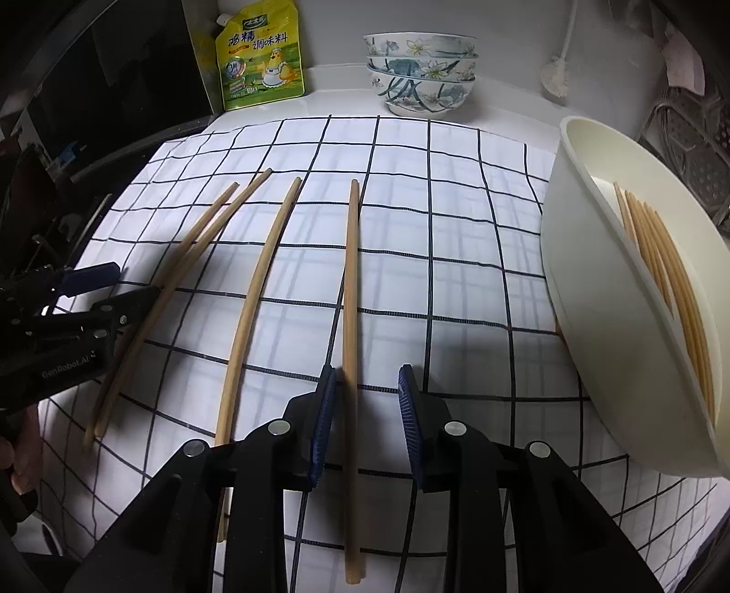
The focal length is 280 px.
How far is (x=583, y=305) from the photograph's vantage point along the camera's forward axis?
10.0 centimetres

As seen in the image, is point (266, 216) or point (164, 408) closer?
point (164, 408)

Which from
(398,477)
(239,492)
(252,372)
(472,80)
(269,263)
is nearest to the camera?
(239,492)

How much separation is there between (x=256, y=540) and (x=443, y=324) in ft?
0.405

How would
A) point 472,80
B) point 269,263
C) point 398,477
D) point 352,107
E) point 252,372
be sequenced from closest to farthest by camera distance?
point 398,477
point 252,372
point 269,263
point 472,80
point 352,107

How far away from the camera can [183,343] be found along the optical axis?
135 mm

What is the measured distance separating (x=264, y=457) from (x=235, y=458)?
0.46 inches

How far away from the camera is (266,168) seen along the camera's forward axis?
20.3cm

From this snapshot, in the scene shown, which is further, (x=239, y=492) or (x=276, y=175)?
(x=276, y=175)

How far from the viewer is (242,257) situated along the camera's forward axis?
0.161 metres

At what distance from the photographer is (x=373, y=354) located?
132 mm

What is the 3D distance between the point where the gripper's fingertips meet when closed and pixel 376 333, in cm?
2.7

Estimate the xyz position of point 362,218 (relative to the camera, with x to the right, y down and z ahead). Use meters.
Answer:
(-0.002, -0.059, 0.172)

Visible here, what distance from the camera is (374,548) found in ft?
0.293

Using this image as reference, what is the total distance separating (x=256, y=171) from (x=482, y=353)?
0.217m

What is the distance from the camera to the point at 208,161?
0.698 feet

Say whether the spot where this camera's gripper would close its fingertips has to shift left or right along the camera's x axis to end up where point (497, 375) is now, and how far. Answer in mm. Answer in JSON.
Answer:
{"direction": "right", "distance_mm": 64}

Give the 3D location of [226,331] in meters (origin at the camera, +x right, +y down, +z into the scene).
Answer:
(-0.076, 0.011, 0.138)

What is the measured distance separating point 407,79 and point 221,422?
0.973ft

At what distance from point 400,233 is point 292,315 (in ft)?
0.266

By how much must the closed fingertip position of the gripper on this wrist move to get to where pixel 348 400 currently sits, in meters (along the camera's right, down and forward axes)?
(-0.009, 0.004, -0.008)

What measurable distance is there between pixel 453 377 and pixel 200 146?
0.320 m

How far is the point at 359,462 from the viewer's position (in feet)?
0.357

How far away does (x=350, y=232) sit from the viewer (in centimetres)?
16.5

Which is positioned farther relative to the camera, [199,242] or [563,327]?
[199,242]

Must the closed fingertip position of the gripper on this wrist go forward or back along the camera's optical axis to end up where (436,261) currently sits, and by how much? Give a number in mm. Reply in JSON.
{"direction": "forward", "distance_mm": 28}

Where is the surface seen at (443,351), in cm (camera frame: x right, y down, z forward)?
(3.7, 2.0, 13.2)
